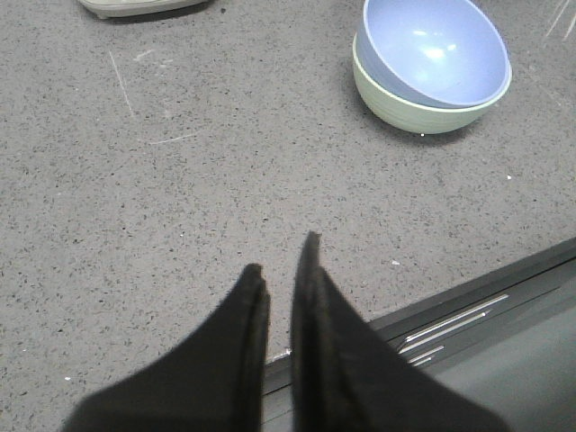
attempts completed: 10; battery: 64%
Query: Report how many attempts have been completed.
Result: 10 attempts
Query: The point at (314,340) from the point at (28,72), distance? Use mm. No need to be exact. Answer in a sentence.
Result: The distance of the point at (314,340) from the point at (28,72) is about 420 millimetres.
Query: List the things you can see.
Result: blue bowl, pale green bowl, speckled surface, part of a pale object, dark gripper
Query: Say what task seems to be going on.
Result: It may be a bowl-stacking task, as one bowl sits inside another.
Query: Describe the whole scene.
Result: A speckled grey-brown surface with a few pale scratches fills most of the view, and a blue bowl sits inside a pale green one near the top right. Part of a pale object shows at the top left edge, and a dark edge runs along the lower right. The dark, blurry gripper reaches in from the bottom.
Query: How far do you reckon the stacked blue bowl near (432,49) is from the point at (143,103)? Use mm. No need to be exact. Answer in a sentence.
Result: The Euclidean distance from the stacked blue bowl near (432,49) to the point at (143,103) measures 276 millimetres.
Query: Quick one: depth of the point at (28,72)? Use mm. No need to be exact. Answer in a sentence.
Result: The photo places the point at (28,72) at a depth of 402 millimetres.
